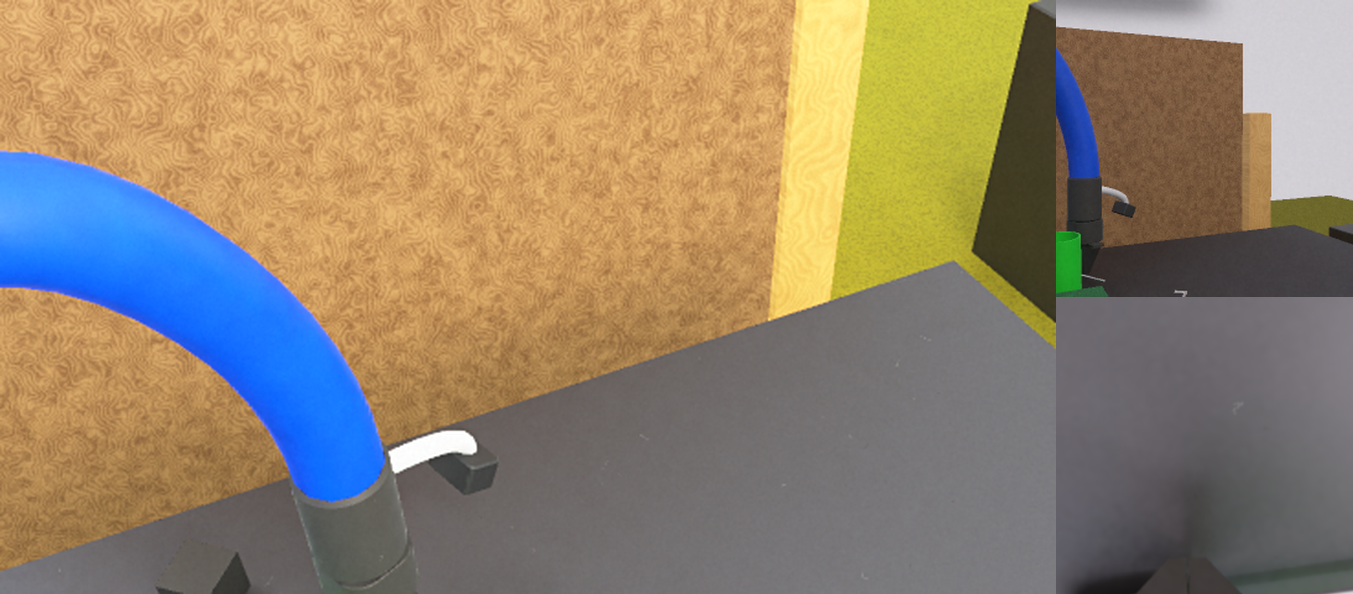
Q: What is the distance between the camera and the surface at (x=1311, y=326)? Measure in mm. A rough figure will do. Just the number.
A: 98
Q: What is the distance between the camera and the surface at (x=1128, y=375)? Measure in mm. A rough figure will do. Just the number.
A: 102
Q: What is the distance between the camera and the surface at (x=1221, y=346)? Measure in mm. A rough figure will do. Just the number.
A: 99
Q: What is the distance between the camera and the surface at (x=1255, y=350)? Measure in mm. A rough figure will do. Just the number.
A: 100
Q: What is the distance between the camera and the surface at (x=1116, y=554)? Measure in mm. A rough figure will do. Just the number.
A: 124
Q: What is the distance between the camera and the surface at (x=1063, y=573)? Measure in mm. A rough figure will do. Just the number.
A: 126
